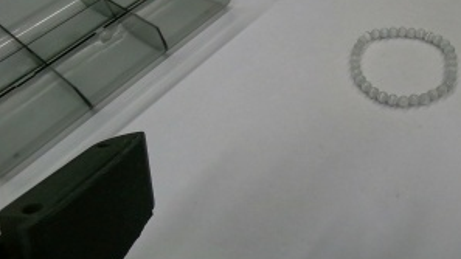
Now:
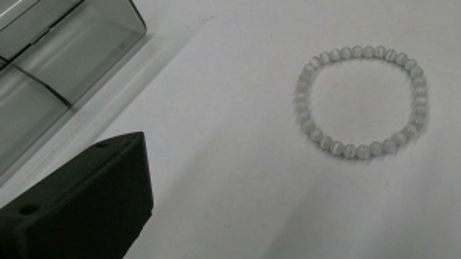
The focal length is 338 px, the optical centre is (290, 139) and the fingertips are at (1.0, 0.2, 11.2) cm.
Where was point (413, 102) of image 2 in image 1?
[445, 70]
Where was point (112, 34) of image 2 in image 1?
[198, 5]
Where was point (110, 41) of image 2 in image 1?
[196, 9]
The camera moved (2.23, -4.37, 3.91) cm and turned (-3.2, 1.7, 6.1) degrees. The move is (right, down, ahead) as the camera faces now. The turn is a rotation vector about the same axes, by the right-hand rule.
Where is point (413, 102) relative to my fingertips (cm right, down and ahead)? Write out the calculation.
Same point in image 1: (445, 70)
Lens distortion: small
With the camera's turn undone = (445, 70) rotated by (3.2, -1.7, -6.1) degrees = (426, 35)
Shift in y = 35 - 102 = -67 px
Pixels from centre = 35 - 139 = -104 px
Depth = (focal length * move down - pixels from centre * move ahead) / shift = (338 * (-4.37) - (-104) * 3.91) / (-67) = (-1477.06 - (-406.64)) / (-67) = -1070.42 / (-67) = 16.0 cm
Right of the camera = (x - centre x) * depth / focal length = (413 - 290) * 16.0 / 338 = 5.8 cm
Down from the camera = (y - centre y) * depth / focal length = (102 - 139) * 16.0 / 338 = -1.8 cm
From the fingertips = (right, down, depth) - fingertips = (5.8, -1.8, 16.0) - (1.0, 0.2, 11.2) = (4.8, -2.0, 4.8) cm
Between the fingers? no
